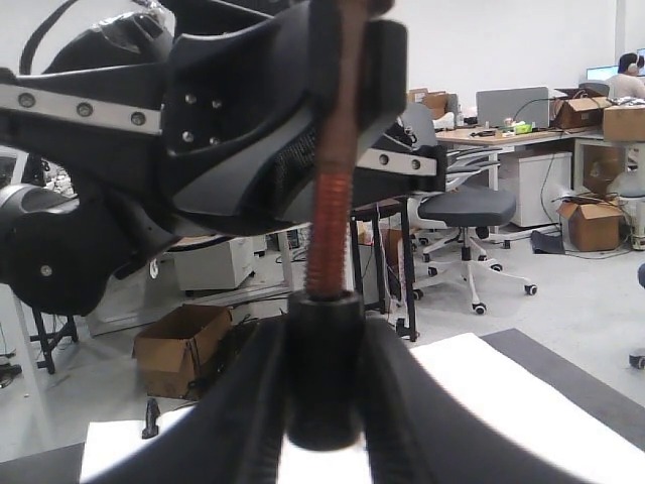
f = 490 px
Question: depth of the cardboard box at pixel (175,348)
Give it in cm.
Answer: 196.6

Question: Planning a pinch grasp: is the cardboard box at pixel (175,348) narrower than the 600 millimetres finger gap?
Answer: Yes

